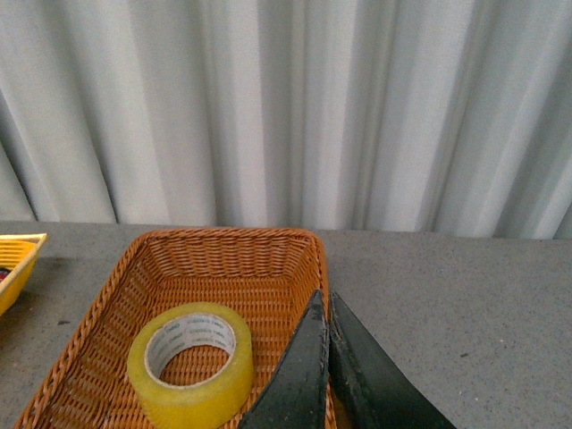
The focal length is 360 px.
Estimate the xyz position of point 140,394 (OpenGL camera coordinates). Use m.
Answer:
(-0.118, -0.142, -0.285)

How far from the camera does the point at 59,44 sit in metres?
0.464

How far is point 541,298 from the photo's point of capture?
46.4 cm

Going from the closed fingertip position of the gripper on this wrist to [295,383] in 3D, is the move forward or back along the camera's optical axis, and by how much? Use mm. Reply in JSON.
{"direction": "back", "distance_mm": 34}

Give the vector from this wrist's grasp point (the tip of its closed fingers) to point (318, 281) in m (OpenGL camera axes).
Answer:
(0.027, -0.046, -0.287)

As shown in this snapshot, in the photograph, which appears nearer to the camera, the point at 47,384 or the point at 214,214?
the point at 47,384

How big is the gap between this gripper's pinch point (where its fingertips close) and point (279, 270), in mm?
386

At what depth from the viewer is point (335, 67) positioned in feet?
1.569

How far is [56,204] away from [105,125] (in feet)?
0.564

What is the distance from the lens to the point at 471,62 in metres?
0.481

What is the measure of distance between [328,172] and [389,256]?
0.529 ft

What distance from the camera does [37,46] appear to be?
0.450m

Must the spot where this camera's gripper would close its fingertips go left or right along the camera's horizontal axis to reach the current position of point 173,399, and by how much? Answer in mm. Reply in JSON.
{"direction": "left", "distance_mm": 97}

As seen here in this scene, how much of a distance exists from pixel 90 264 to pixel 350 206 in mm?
416

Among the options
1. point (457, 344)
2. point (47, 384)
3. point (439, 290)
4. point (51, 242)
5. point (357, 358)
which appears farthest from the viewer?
point (51, 242)

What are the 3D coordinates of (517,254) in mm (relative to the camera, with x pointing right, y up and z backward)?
(360, -55, -550)

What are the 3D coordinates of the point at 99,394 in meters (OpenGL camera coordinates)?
(-0.173, -0.163, -0.327)

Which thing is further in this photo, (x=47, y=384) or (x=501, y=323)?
(x=501, y=323)

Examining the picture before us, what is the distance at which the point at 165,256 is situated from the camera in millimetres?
474

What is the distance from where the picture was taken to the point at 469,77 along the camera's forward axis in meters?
0.494

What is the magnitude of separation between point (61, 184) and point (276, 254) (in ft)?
1.227

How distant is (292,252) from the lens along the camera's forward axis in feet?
1.553

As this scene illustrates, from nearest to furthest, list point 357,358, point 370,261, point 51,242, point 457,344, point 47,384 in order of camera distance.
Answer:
point 357,358 → point 47,384 → point 457,344 → point 370,261 → point 51,242

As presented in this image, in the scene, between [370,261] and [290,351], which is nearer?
[290,351]

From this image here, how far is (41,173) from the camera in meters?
0.554

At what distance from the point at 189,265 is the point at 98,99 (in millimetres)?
281

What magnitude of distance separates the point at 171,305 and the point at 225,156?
245 millimetres
